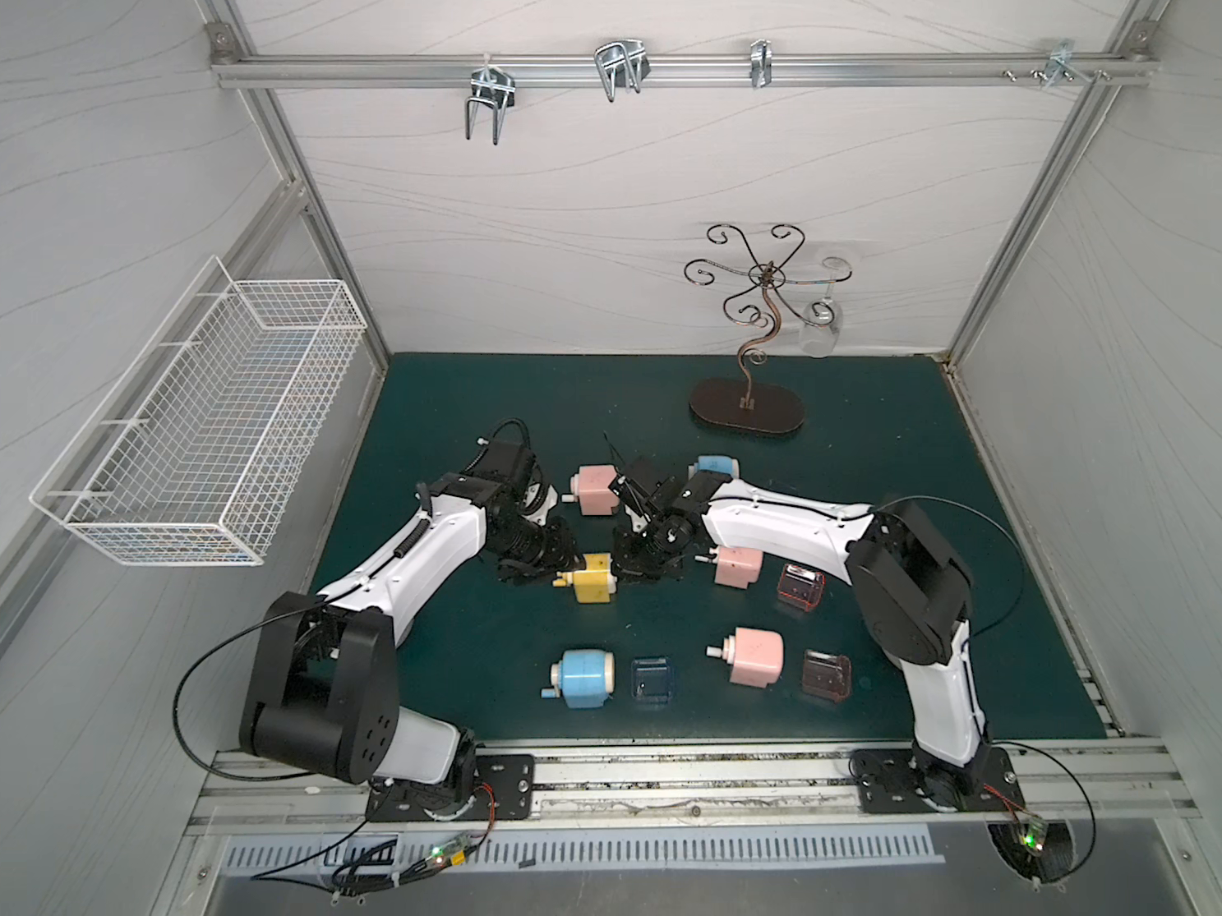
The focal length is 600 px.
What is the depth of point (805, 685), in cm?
81.9
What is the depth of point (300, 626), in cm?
44.0
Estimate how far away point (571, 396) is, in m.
1.167
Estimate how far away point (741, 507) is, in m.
0.630
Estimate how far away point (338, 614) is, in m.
0.461
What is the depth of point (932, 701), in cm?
59.3
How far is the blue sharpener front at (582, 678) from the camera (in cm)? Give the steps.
Edges: (550, 678), (615, 678)
Physical span ≈ 8.4 cm
Apparent span = 615 - 550 = 65 px
Depth = focal length · physical span / apparent span = 600 · 8.4 / 65 = 77.5 cm
